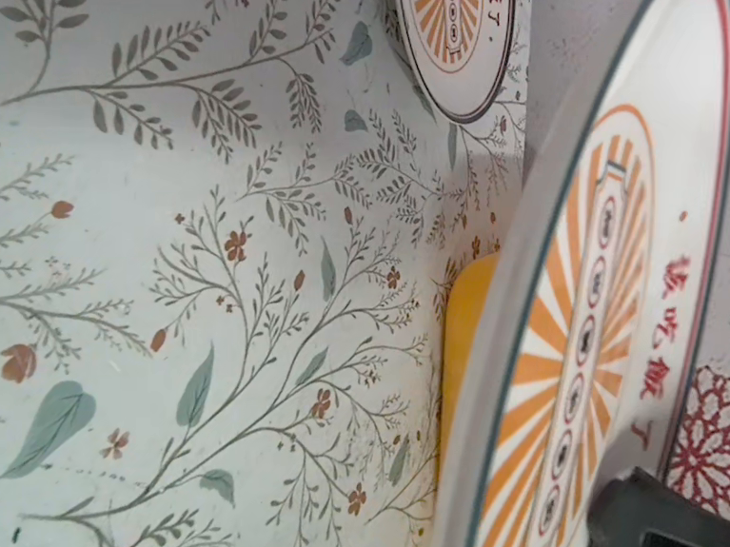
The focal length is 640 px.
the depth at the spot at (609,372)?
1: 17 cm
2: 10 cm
1

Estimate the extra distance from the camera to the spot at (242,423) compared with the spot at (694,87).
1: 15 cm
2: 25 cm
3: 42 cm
1

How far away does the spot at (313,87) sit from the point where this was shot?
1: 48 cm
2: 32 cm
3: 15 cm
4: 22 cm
2

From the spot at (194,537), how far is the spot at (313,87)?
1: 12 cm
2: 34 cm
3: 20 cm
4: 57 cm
3

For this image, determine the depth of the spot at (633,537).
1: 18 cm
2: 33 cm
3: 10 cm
1

